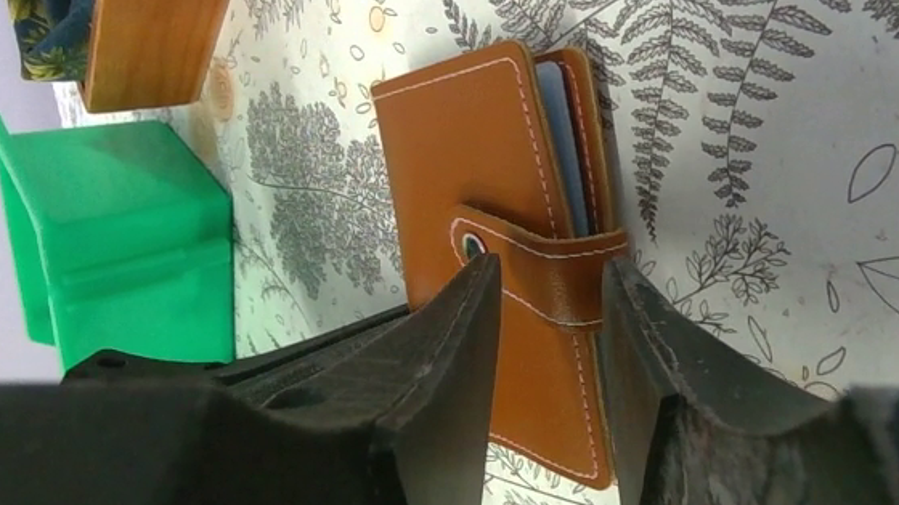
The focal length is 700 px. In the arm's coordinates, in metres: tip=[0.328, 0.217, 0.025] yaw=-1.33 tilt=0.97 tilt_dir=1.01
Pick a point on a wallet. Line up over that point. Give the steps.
Wallet: at (484, 186)
Going straight down, the gripper lands at: (552, 272)
Error right in the picture ≈ -0.026 m
Error up in the picture ≈ 0.015 m
Picture right, in the arm's axes = (cos(yaw), sin(yaw)) = (cos(-1.33), sin(-1.33)) = (0.238, -0.971)
Picture up, in the arm's axes = (-sin(yaw), cos(yaw)) = (0.971, 0.238)
Move = error right * picture right + error up * picture up = -0.026 * (0.238, -0.971) + 0.015 * (0.971, 0.238) = (0.008, 0.029) m
Target = tip + move = (0.328, 0.217) + (0.008, 0.029) = (0.336, 0.246) m
Length of the move = sqrt(0.008^2 + 0.029^2) = 0.030 m
Lined up before moving (within 0.02 m)? 0.030 >= 0.02, so no
